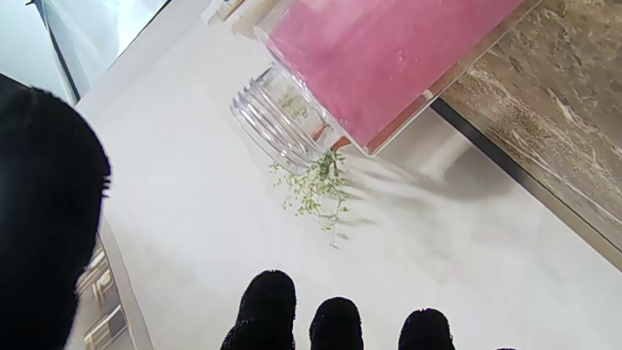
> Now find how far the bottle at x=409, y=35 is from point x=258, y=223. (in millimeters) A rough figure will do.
608
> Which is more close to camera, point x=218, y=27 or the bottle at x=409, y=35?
bottle at x=409, y=35
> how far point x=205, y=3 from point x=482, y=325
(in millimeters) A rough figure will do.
956
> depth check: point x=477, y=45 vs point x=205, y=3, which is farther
point x=205, y=3
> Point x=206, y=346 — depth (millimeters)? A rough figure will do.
699
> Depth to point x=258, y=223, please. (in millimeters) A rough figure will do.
747
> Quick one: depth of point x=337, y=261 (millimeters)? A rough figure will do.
641
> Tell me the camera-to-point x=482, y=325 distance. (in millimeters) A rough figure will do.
506
